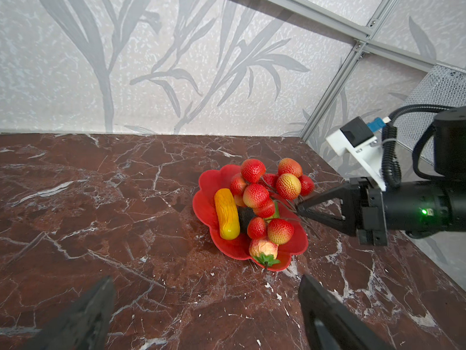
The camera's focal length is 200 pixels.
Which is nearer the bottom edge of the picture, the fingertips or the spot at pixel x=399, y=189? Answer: The fingertips
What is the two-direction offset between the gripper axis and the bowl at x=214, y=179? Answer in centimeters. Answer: Right 2.4 centimeters and down 13.6 centimeters
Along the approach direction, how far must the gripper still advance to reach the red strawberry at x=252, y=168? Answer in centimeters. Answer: About 26.3 centimeters
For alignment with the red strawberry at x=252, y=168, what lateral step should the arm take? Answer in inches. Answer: Right 3.5 inches
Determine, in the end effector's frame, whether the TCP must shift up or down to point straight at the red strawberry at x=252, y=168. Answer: Down
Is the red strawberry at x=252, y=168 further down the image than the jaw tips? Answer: No
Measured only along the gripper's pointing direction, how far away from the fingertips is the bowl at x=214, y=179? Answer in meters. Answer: About 0.358 meters
